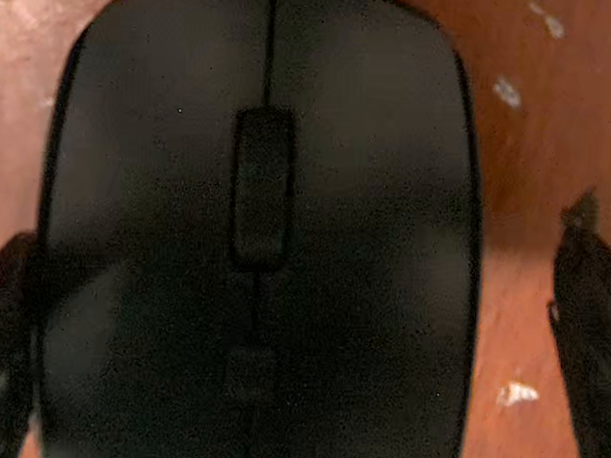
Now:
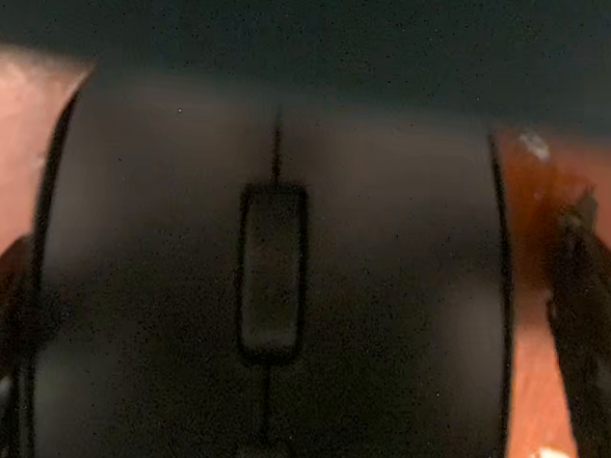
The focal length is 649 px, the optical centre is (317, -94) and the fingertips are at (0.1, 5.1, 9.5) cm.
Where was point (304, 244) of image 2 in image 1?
[292, 161]
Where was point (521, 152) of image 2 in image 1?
[494, 100]
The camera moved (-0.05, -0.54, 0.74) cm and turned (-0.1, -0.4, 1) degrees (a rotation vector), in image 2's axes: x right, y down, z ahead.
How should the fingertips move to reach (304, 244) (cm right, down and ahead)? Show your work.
Same point in image 1: (292, 161)
Lens distortion: small
With the camera's turn undone = (292, 161) rotated by (0.1, 0.4, -1) degrees = (301, 160)
Shift in y = 160 - 244 = -84 px
Pixels from centre = 160 - (-94) = 254 px
Depth = (focal length · move down - pixels from centre · move ahead) / shift = (649 · (-0.54) - 254 · 0.74) / (-84) = (-350.46 - 187.96) / (-84) = -538.42 / (-84) = 6.4 cm
Right of the camera ≈ -0.1 cm
Down from the camera ≈ 3.1 cm
Offset = (right, down, depth) - fingertips = (-0.1, 3.1, 6.4) - (0.1, 5.1, 9.5) = (-0.2, -2.0, -3.1) cm
Between the fingers? no
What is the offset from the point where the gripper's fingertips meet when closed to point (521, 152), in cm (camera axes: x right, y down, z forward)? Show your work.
Same point in image 1: (494, 100)
Lens distortion: small
With the camera's turn undone = (494, 100) rotated by (0.1, 0.4, -1) degrees = (502, 96)
Shift in y = 96 - 152 = -56 px
Pixels from centre = 96 - (-94) = 190 px
Depth = (focal length · move down - pixels from centre · move ahead) / shift = (649 · (-0.54) - 190 · 0.74) / (-56) = (-350.46 - 140.6) / (-56) = -491.06 / (-56) = 8.8 cm
Right of the camera ≈ 2.8 cm
Down from the camera ≈ 3.1 cm
Offset = (right, down, depth) - fingertips = (2.8, 3.1, 8.8) - (0.1, 5.1, 9.5) = (2.7, -2.0, -0.7) cm
Between the fingers? no
